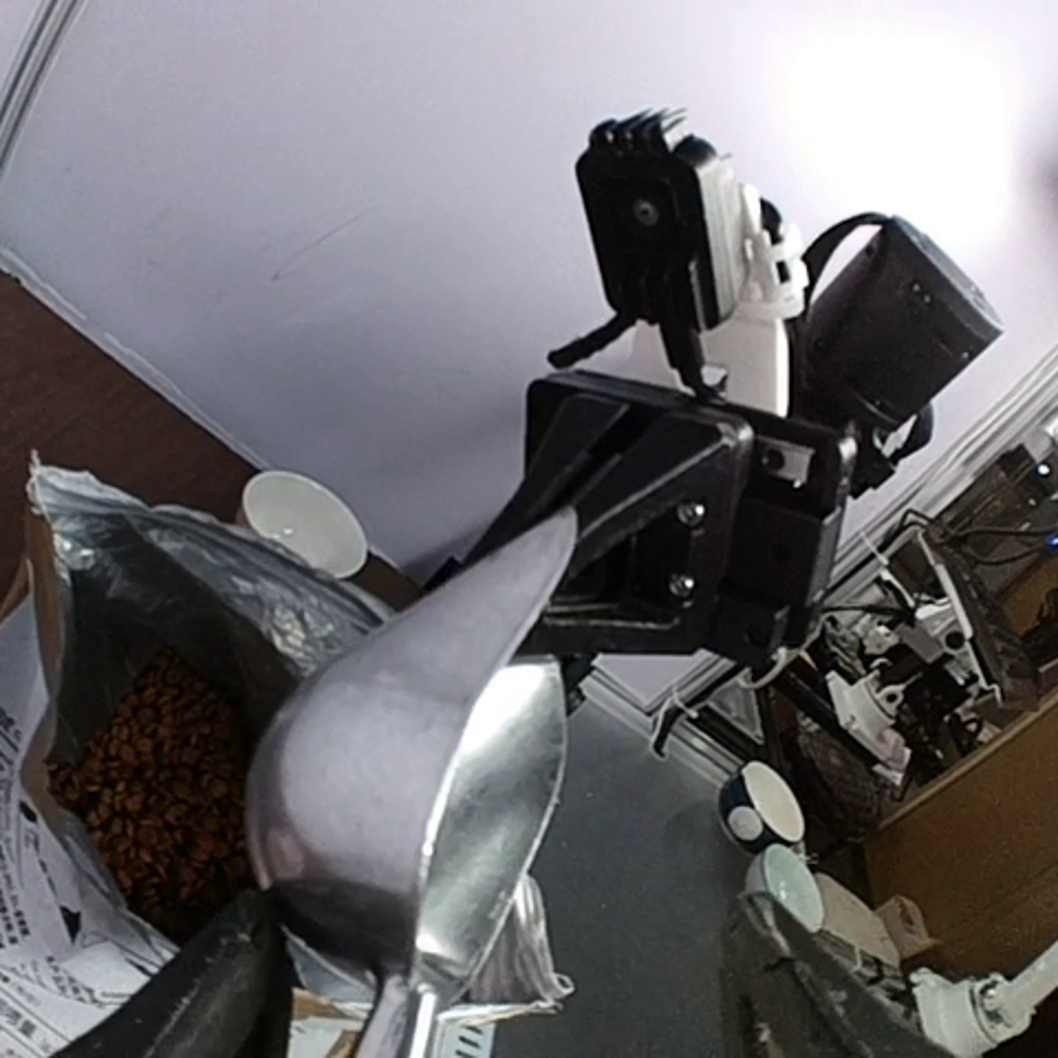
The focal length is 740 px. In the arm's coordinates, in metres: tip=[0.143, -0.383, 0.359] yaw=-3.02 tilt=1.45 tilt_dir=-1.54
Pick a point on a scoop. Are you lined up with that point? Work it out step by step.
Scoop: pixel (408, 770)
Where the gripper would land if lowered vertically: (468, 958)
Error right in the picture ≈ -0.026 m
Error up in the picture ≈ 0.008 m
Picture right, in the arm's axes = (cos(yaw), sin(yaw)) = (cos(-3.02), sin(-3.02)) = (-0.993, -0.121)
Picture up, in the arm's axes = (-sin(yaw), cos(yaw)) = (0.121, -0.993)
Move = error right · picture right + error up · picture up = -0.026 · (-0.993, -0.121) + 0.008 · (0.121, -0.993) = (0.027, -0.005) m
New position = tip + move = (0.143, -0.383) + (0.027, -0.005) = (0.170, -0.388) m
Distance to move = √(0.027² + (-0.005)²) = 0.027 m
Lined up (within 0.02 m)? 0.027 ≥ 0.02, so no
